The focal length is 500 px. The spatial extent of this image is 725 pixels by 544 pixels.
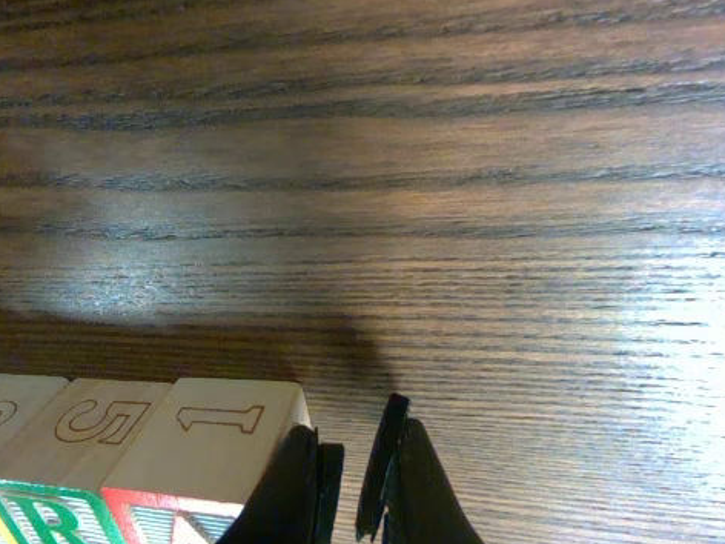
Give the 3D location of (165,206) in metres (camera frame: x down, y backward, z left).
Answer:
(-0.012, -0.091, 0.037)

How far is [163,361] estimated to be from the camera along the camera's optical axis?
111 millimetres

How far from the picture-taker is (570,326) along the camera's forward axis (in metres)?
0.09

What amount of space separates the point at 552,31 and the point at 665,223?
33mm

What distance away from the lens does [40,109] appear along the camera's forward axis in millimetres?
86

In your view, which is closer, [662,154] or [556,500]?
[662,154]

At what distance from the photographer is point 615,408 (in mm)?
95

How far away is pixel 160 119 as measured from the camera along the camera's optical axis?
3.27 inches

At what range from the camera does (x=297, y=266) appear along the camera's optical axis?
0.09 m

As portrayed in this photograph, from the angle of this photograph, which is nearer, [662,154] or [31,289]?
[662,154]

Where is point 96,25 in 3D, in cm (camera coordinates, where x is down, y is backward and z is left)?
(-4.0, -7.7, 4.3)

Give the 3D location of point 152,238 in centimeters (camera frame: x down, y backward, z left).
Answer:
(-0.7, -9.5, 4.1)

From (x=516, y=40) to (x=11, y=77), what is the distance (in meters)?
0.09

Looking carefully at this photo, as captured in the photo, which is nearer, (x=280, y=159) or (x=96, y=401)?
(x=280, y=159)

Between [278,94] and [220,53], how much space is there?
1.1cm

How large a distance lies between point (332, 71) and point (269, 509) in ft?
0.20

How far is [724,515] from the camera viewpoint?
0.10 metres

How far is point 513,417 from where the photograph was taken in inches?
3.94

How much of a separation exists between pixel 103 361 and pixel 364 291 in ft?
0.22

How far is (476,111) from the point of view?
75 mm

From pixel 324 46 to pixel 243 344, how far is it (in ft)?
0.20
